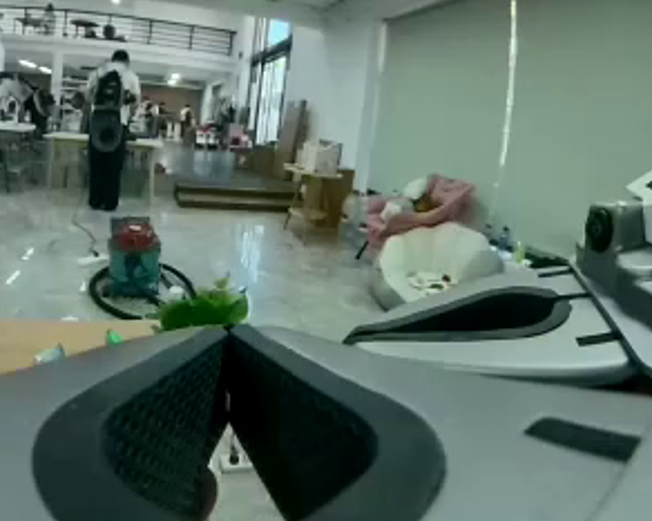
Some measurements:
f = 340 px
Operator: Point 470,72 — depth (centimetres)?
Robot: roughly 277 cm
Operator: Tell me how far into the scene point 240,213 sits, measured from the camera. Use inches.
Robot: roughly 155 in
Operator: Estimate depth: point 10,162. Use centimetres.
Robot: roughly 275 cm
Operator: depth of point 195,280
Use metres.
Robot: roughly 2.25 m
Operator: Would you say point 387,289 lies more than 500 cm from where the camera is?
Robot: no
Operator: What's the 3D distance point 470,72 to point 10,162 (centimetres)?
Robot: roughly 511 cm
